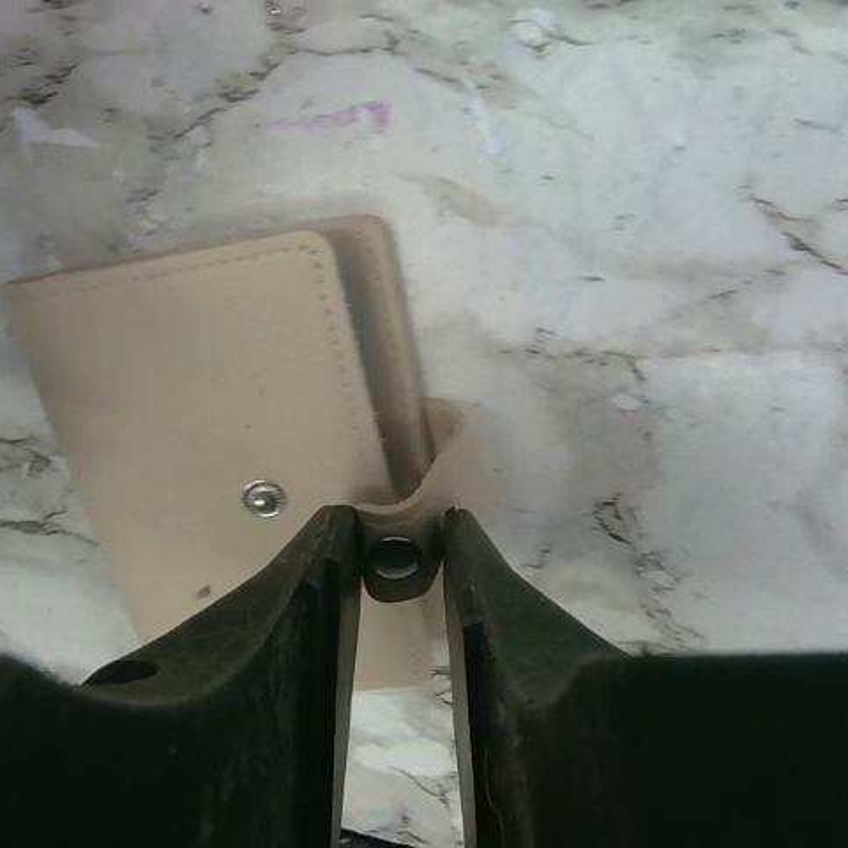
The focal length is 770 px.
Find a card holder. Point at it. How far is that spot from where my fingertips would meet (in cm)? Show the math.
Where the fingertips would meet: at (400, 525), depth ≈ 14.9 cm
Card holder: at (221, 354), depth ≈ 14.6 cm
Ahead = object depth - fingertip depth = 14.6 - 14.9 = -0.3 cm
Right of the fingertips ≈ -3.4 cm
Down from the fingertips ≈ -3.3 cm
Distance = √(ahead² + right² + down²) = √((-0.3)² + (-3.4)² + (-3.3)²) = 4.7 cm
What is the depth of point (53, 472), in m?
0.186
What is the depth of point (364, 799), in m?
0.219
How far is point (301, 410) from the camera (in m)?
0.149
